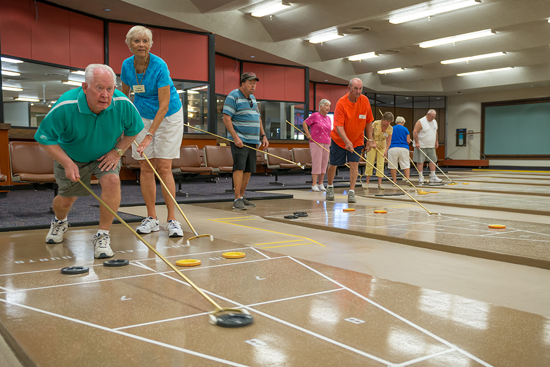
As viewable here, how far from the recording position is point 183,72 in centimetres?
1188

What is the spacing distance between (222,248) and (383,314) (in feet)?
5.22

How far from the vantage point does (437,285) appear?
249cm

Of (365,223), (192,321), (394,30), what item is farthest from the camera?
(394,30)

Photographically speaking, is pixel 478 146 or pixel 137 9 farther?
pixel 478 146

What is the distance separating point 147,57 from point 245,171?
7.02 feet

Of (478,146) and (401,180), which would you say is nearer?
(401,180)

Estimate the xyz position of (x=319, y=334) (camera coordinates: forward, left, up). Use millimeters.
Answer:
(1750, -159, -537)

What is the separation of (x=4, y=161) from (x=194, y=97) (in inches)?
229

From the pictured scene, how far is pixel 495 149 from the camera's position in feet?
74.8

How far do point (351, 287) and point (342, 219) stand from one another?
248 cm

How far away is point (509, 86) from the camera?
20.8 metres

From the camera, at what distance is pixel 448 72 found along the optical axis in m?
19.4

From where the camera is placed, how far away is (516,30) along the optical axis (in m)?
14.3

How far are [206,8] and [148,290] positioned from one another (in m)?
9.99

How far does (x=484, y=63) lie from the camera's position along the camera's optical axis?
60.7 feet

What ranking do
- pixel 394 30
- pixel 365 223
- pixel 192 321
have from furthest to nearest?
1. pixel 394 30
2. pixel 365 223
3. pixel 192 321

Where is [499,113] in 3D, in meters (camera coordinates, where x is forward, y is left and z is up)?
(22.51, -10.08, 3.15)

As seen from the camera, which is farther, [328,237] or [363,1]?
[363,1]

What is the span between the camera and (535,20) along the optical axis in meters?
12.6

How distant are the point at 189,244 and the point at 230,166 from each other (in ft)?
19.5

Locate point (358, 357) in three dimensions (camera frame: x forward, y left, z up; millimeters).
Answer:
(1545, -259, -546)

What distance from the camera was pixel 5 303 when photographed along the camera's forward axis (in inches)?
81.5
